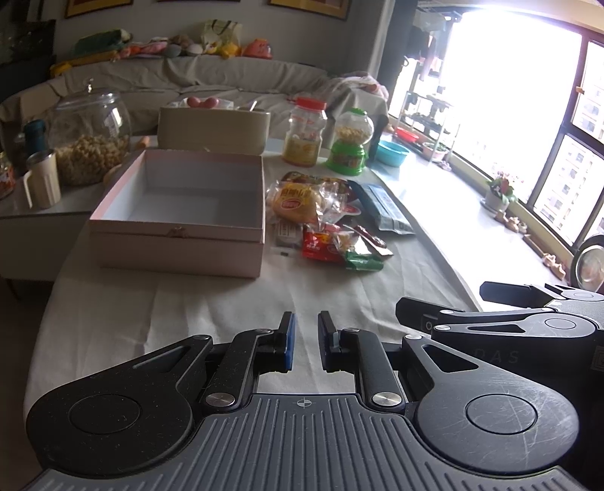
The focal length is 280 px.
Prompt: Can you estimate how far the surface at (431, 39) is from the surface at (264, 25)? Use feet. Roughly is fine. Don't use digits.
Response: Six feet

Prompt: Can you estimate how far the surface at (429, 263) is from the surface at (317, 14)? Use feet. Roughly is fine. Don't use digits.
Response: Eight feet

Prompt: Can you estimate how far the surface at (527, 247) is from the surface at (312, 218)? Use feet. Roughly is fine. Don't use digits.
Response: Eight feet

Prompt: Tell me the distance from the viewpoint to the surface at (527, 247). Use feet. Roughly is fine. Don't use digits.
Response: Six feet

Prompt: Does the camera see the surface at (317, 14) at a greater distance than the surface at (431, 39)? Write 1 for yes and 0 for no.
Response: 0

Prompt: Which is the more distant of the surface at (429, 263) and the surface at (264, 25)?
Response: The surface at (264, 25)

